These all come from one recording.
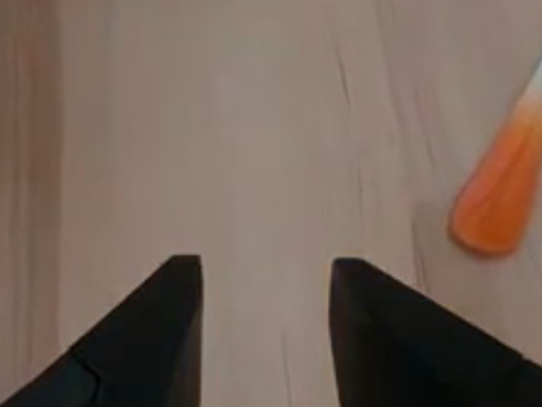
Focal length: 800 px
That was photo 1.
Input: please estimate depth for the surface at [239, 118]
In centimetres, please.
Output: 26.2 cm
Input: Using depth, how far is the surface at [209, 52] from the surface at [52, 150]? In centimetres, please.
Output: 6.3 cm
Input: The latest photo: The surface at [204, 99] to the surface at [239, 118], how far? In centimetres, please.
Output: 1.4 cm
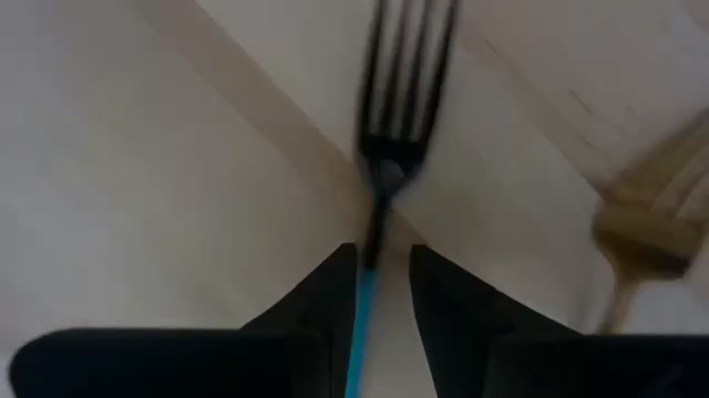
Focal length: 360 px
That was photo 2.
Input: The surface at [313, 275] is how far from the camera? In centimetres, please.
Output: 8.1 cm
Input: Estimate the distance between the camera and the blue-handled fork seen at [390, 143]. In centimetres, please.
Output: 11.1 cm
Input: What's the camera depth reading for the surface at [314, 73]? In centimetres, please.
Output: 11.0 cm
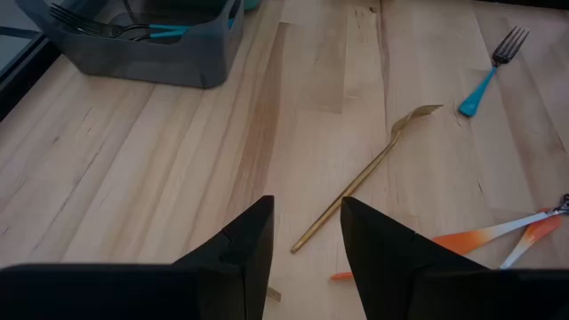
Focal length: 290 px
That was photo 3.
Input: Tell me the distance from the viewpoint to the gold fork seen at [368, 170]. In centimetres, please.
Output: 27.0 cm
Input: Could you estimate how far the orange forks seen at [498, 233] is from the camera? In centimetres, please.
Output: 24.3 cm
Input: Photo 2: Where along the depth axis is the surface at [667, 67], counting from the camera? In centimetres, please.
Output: 10.1 cm
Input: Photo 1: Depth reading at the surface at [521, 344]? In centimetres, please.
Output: 23.0 cm
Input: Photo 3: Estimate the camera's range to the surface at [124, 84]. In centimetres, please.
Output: 31.9 cm
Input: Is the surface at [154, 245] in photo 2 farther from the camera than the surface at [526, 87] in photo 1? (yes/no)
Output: No
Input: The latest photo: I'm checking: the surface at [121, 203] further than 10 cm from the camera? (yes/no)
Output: Yes
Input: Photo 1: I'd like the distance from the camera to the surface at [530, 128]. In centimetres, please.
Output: 25.0 cm
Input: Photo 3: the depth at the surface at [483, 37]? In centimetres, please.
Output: 38.6 cm
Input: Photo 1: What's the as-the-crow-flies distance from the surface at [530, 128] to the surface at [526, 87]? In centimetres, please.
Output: 1.6 cm
